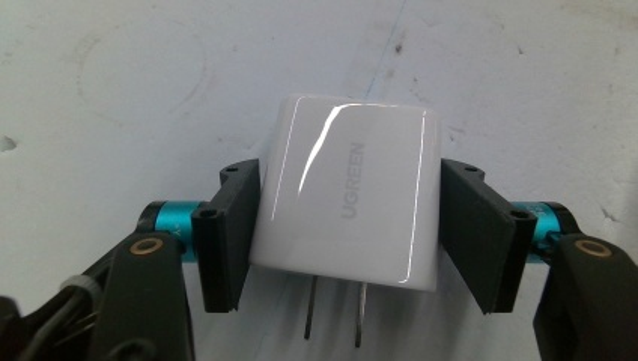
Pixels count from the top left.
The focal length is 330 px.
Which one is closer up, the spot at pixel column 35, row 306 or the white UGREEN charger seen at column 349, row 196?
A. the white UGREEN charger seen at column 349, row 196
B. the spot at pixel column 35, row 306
A

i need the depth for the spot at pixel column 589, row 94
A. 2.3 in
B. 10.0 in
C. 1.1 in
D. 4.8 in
D

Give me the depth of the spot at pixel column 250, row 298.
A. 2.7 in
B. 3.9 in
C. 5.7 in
B

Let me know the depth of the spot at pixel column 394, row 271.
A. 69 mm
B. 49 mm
A

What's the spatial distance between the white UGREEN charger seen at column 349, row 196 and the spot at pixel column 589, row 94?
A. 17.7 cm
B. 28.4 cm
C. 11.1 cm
C

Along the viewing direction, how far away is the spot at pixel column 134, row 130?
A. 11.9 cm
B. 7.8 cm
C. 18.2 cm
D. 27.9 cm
A

